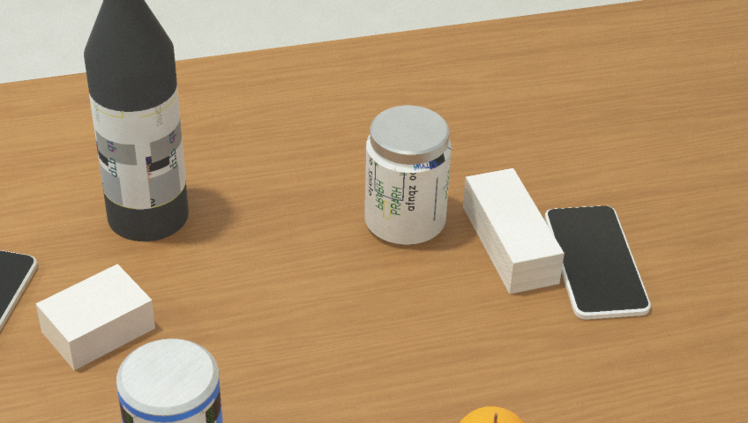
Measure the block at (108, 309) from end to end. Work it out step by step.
Real size ≈ 8.8 cm
Opposite edges: (49, 340), (144, 292)
Size in the image = √((144 − 49)² + (340 − 292)²) = 106 px
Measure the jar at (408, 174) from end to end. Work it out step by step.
Real size ≈ 12.7 cm
Opposite edges: (406, 244), (410, 106)
Size in the image = √((410 − 406)² + (244 − 106)²) = 138 px
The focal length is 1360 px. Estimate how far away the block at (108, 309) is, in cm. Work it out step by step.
Depth = focal length × real size / size in the image = 1360 × 8.8 / 106 = 112.9 cm
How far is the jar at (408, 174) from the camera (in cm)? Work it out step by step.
Depth = focal length × real size / size in the image = 1360 × 12.7 / 138 = 125.2 cm
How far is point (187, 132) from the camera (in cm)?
137.3
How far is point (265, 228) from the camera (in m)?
1.268
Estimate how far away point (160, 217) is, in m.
1.237
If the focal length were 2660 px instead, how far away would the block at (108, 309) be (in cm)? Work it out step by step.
Depth = focal length × real size / size in the image = 2660 × 8.8 / 106 = 220.8 cm
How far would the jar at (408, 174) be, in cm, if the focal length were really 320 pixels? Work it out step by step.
Depth = focal length × real size / size in the image = 320 × 12.7 / 138 = 29.4 cm
